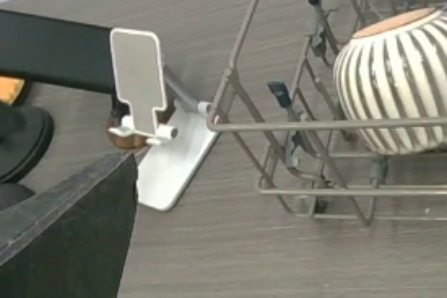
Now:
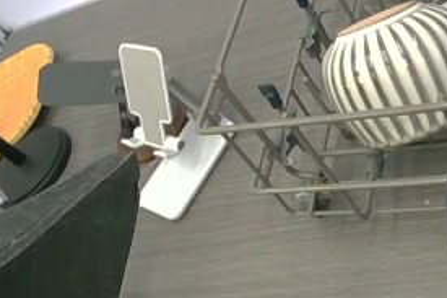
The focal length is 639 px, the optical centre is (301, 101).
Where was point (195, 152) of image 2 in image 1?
[186, 141]
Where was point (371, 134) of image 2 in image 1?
[383, 141]
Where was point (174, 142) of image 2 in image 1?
[167, 131]
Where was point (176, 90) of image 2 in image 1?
[168, 78]
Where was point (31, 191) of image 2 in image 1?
[10, 172]
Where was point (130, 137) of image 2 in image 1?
[119, 125]
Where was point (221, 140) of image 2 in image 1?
[215, 133]
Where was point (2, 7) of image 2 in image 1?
out of view
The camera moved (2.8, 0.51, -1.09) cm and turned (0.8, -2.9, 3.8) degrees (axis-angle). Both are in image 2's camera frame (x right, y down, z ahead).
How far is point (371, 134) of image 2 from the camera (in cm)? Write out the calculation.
Same point in image 1: (383, 141)
Lens distortion: small
Without the rotation = (383, 141) rotated by (-0.8, 2.9, -3.8) degrees = (419, 144)
Parallax in x = 419 − 371 = 48 px
Pixels from centre = 419 − 301 = 118 px
Depth = (focal length × move right − pixels from centre × move ahead) / parallax = (639 × 2.8 − 118 × (-1.09)) / 48 = (1789.2 − (-128.62)) / 48 = 1917.82 / 48 = 40.0 cm
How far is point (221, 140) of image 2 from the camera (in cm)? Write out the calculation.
Same point in image 1: (215, 133)
Lens distortion: small
Without the rotation = (215, 133) rotated by (-0.8, 2.9, -3.8) degrees = (250, 146)
Parallax in x = 250 − 221 = 29 px
Pixels from centre = 250 − 301 = -51 px
Depth = (focal length × move right − pixels from centre × move ahead) / parallax = (639 × 2.8 − (-51) × (-1.09)) / 29 = (1789.2 − 55.59) / 29 = 1733.61 / 29 = 59.8 cm
